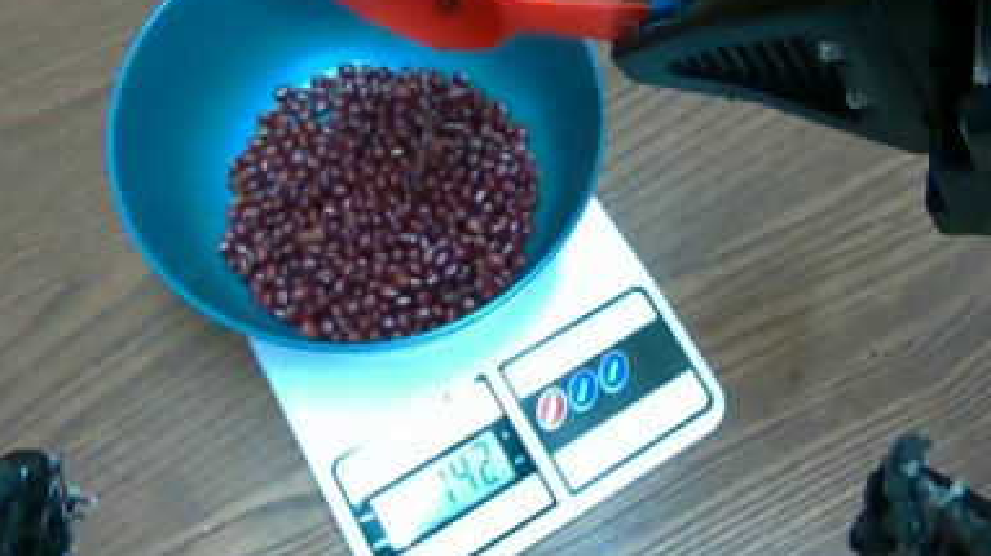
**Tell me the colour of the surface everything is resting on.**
The surface is brown.

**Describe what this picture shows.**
A blue bowl of dark red beans sits on a white digital scale on a wooden surface, with a red and black object reaching in from the top.

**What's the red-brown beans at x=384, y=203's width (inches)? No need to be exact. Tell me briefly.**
The width across the red-brown beans at x=384, y=203 works out to 5 in.

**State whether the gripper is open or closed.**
The gripper is open.

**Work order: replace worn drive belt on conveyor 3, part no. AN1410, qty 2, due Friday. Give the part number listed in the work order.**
AN1410

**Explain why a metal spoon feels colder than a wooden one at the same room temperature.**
Metal conducts heat away from your hand faster than wood does.

